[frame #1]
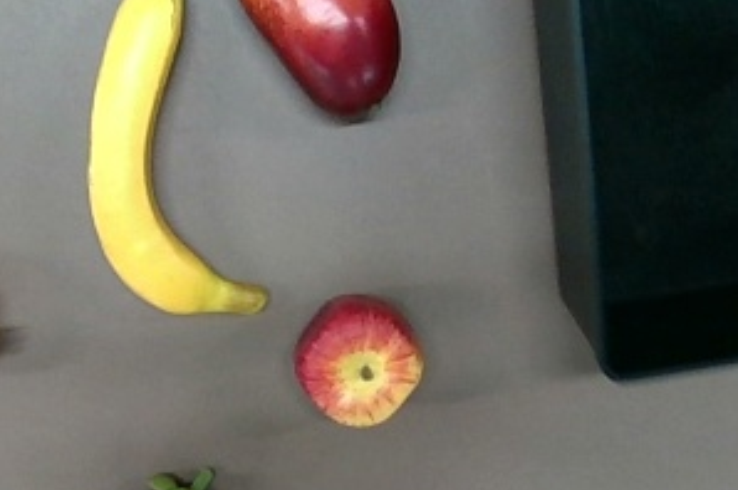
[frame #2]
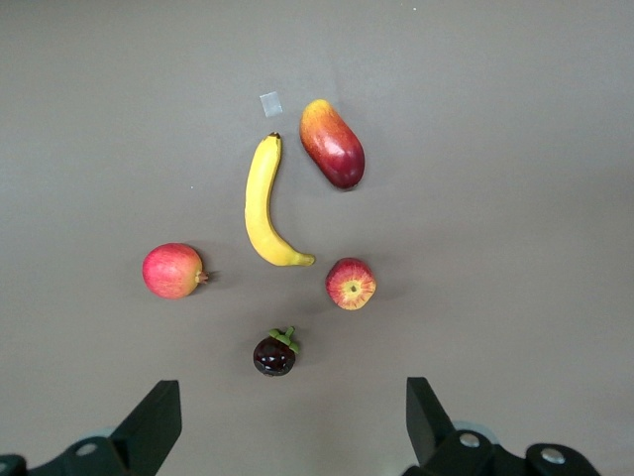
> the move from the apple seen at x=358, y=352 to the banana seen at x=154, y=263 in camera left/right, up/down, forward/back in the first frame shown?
Left 10.9 cm, up 4.8 cm, forward 2.0 cm.
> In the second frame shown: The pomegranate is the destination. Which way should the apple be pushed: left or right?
Left.
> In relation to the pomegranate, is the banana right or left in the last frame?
Right.
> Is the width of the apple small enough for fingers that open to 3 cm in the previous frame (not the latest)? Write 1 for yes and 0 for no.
0
